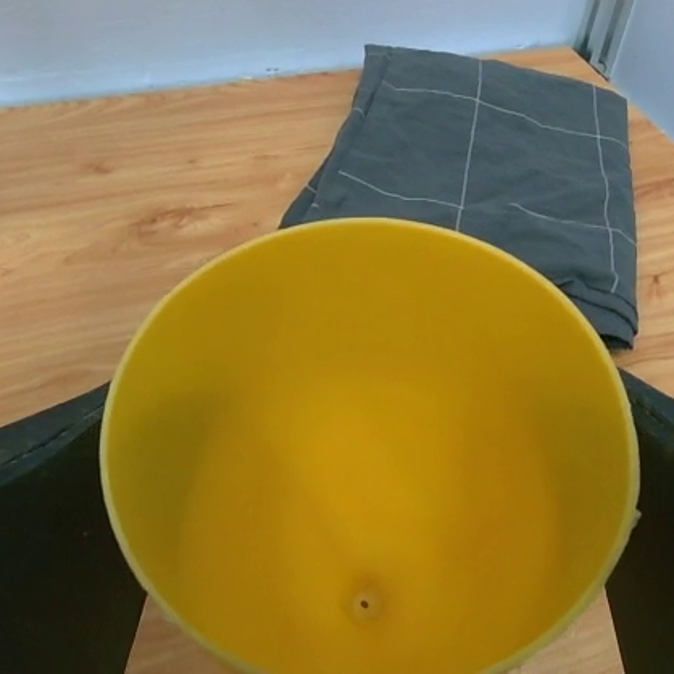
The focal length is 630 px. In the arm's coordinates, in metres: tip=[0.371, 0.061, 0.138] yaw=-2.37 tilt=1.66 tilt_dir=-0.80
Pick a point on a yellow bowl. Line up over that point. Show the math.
Yellow bowl: pixel (371, 452)
Spot straight below the gripper: (380, 365)
Gap right in the picture ~ -0.001 m
Gap up in the picture ~ -0.013 m
Picture right, in the arm's axes = (cos(yaw), sin(yaw)) = (cos(-2.37), sin(-2.37)) = (-0.717, -0.697)
Picture up, in the arm's axes = (-sin(yaw), cos(yaw)) = (0.697, -0.717)
Move = gap right * picture right + gap up * picture up = -0.001 * (-0.717, -0.697) + (-0.013) * (0.697, -0.717) = (-0.008, 0.010) m
New position = tip + move = (0.371, 0.061) + (-0.008, 0.010) = (0.363, 0.071) m
Length of the move = sqrt((-0.008)**2 + 0.010**2) = 0.013 m
Lined up before moving (within 0.02 m)? 0.013 < 0.02, so yes
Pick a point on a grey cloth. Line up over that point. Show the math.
Grey cloth: pixel (503, 153)
Spot straight below the gripper: (380, 365)
Gap right in the picture ~ 0.072 m
Gap up in the picture ~ 0.240 m
Picture right, in the arm's axes = (cos(yaw), sin(yaw)) = (cos(-2.37), sin(-2.37)) = (-0.717, -0.697)
Picture up, in the arm's axes = (-sin(yaw), cos(yaw)) = (0.697, -0.717)
Move = gap right * picture right + gap up * picture up = 0.072 * (-0.717, -0.697) + 0.240 * (0.697, -0.717) = (0.116, -0.222) m
New position = tip + move = (0.371, 0.061) + (0.116, -0.222) = (0.487, -0.161) m
Length of the move = sqrt(0.116**2 + (-0.222)**2) = 0.250 m
Lined up before moving (within 0.02 m)? 0.250 >= 0.02, so no
